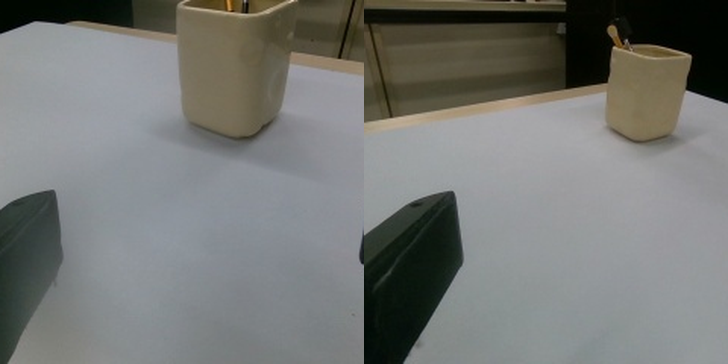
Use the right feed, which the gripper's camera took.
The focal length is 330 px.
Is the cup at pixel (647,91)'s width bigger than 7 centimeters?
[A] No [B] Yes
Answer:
B
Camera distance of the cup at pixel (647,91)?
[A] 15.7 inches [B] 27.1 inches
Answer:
A
